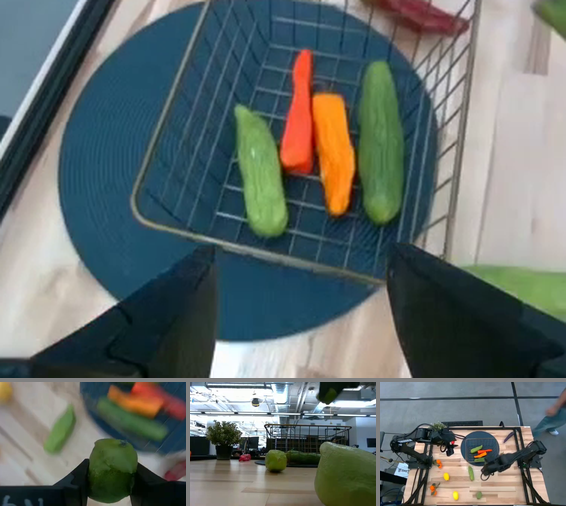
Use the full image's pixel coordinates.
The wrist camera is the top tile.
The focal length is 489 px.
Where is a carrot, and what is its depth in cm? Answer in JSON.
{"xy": [333, 151], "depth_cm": 45.3}
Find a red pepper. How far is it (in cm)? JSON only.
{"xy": [297, 110], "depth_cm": 47.1}
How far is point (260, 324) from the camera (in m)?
0.427
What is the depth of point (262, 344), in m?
0.423
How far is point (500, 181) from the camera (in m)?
0.462
